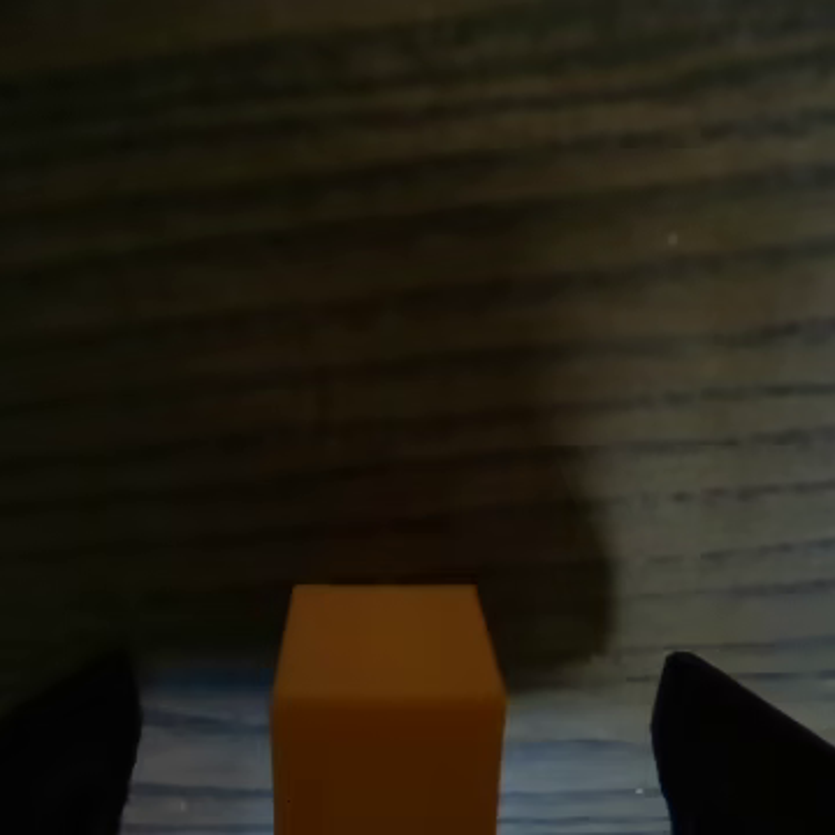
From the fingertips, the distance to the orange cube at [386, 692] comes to 0.6in.
